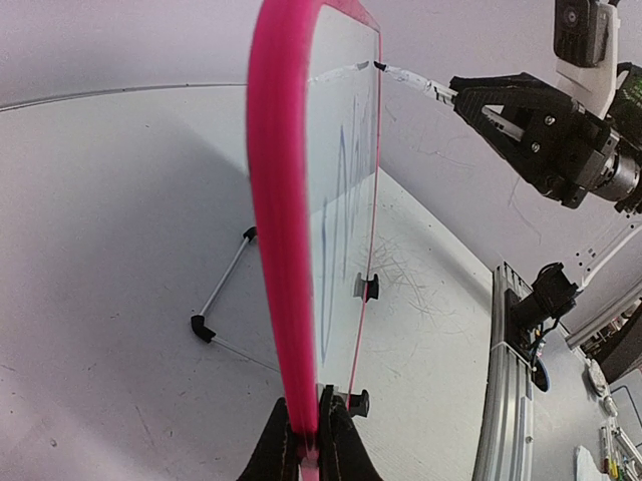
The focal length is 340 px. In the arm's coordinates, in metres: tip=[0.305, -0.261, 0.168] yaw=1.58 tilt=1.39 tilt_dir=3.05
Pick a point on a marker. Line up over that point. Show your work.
Marker: pixel (411, 80)
Going straight down, the gripper lands at: (194, 478)
Gap right in the image ≈ 0.020 m
Gap up in the image ≈ 0.153 m
Image right, in the arm's axes = (cos(yaw), sin(yaw)) = (cos(1.58), sin(1.58)) = (-0.009, 1.000)
Image up, in the arm's axes = (-sin(yaw), cos(yaw)) = (-1.000, -0.009)
Move = gap right * image right + gap up * image up = 0.020 * (-0.009, 1.000) + 0.153 * (-1.000, -0.009) = (-0.153, 0.019) m
Target = tip + move = (0.305, -0.261) + (-0.153, 0.019) = (0.152, -0.242) m
Length of the move = sqrt((-0.153)^2 + 0.019^2) = 0.154 m
Lined up before the move (within 0.02 m)? 0.154 >= 0.02, so no
